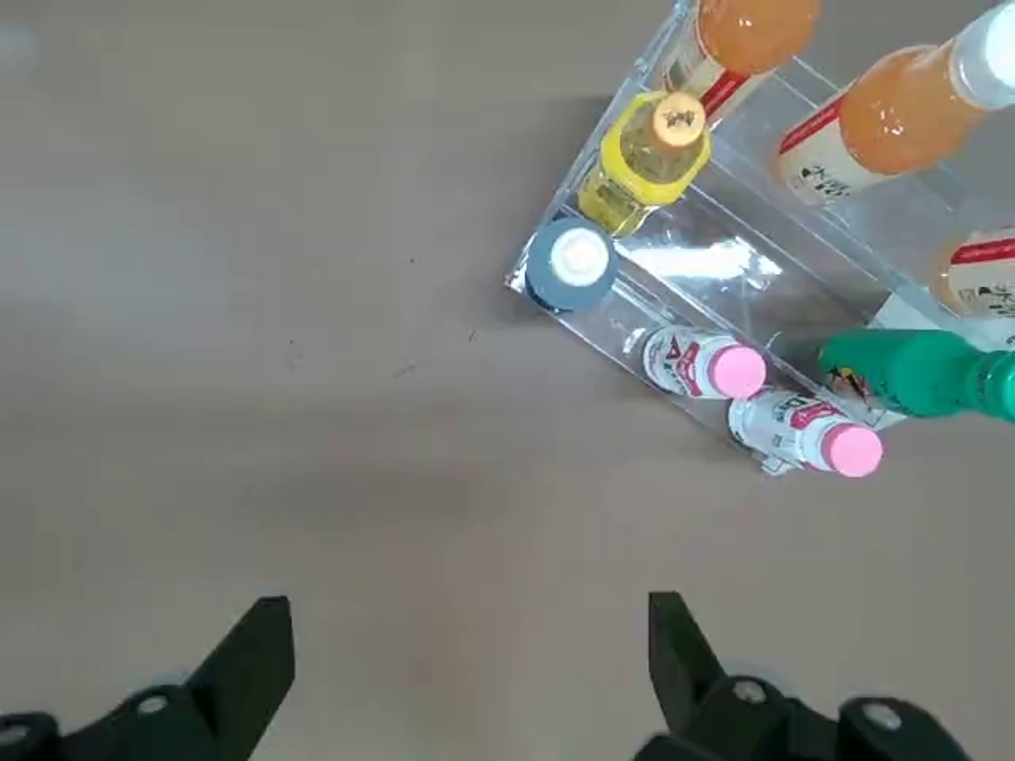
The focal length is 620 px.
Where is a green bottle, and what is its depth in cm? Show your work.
Pixel: (922, 373)
Opposite edges: (915, 416), (919, 330)
Size in the image = √((919 - 915)² + (416 - 330)²) = 86 px
True size ≈ 6.2 cm
Depth = focal length · true size / size in the image = 620 · 6.2 / 86 = 44.7 cm
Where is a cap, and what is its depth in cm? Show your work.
Pixel: (850, 447)
Opposite edges: (822, 450), (882, 450)
Size in the image = 882 - 822 = 60 px
True size ≈ 4.4 cm
Depth = focal length · true size / size in the image = 620 · 4.4 / 60 = 45.5 cm
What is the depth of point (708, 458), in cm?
66.6
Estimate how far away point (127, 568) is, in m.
0.680
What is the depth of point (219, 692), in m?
0.107
